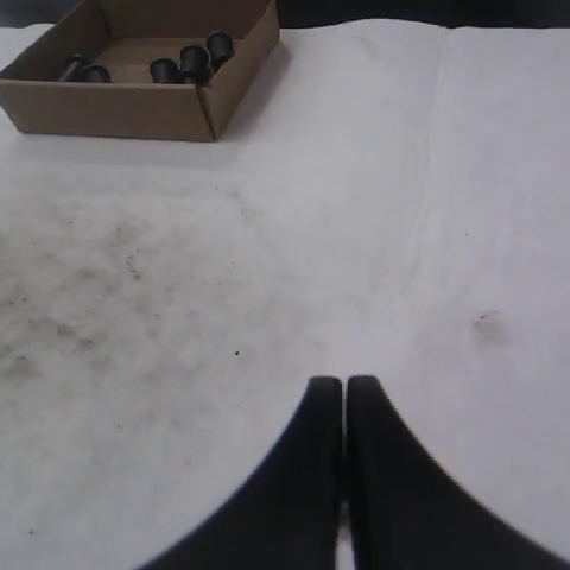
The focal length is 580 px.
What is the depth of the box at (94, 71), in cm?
38.7
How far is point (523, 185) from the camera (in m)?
0.316
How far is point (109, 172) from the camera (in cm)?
35.8
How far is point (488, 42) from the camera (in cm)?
42.6
